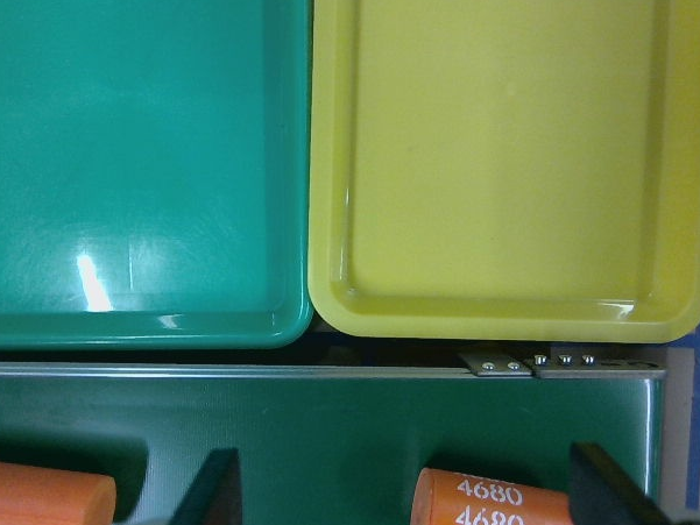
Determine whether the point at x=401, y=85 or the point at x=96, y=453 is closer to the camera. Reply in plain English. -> Of the two, the point at x=401, y=85 and the point at x=96, y=453, the one nearest the camera is the point at x=96, y=453.
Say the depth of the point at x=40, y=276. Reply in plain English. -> Seen from the camera, the point at x=40, y=276 lies at a depth of 37.3 cm.
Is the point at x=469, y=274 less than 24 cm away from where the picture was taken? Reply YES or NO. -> NO
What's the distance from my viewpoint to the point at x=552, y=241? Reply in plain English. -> The distance between the lens and the point at x=552, y=241 is 37.1 cm.
